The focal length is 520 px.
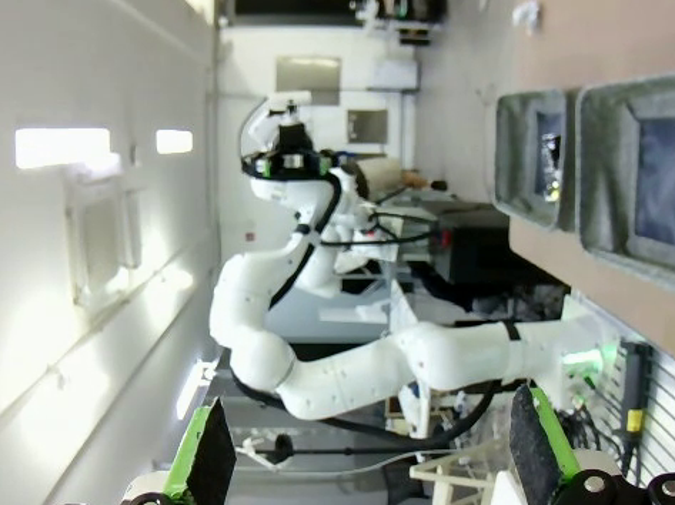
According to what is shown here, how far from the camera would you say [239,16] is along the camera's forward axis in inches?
243.92

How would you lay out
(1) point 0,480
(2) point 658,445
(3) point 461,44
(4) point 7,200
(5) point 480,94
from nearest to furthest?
(2) point 658,445, (1) point 0,480, (4) point 7,200, (5) point 480,94, (3) point 461,44

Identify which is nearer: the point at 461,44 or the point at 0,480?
the point at 0,480

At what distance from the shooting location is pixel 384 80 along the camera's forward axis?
20.695 ft

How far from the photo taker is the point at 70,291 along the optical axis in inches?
105.18

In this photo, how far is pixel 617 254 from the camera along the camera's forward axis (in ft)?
1.957

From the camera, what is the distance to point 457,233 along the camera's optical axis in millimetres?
2024

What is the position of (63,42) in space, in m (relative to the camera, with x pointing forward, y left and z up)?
(2.521, 1.540, 1.200)

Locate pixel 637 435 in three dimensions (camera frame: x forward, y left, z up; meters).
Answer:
(0.779, -0.528, -0.318)

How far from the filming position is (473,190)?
4220 millimetres

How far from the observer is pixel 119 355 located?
10.827 feet

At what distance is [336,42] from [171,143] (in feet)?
9.092

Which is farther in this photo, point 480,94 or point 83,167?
point 480,94

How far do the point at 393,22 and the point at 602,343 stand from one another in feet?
17.572

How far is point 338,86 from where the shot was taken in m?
6.305

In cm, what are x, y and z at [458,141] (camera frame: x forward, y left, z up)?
(463.3, -110.0, 101.0)

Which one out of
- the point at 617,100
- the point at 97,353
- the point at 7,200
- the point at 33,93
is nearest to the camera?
the point at 617,100

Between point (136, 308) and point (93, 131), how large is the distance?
1338mm

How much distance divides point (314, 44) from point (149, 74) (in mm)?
2860

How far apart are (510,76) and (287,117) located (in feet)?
9.207

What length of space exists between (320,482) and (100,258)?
2.310m

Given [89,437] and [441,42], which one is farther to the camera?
[441,42]

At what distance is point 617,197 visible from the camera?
637mm
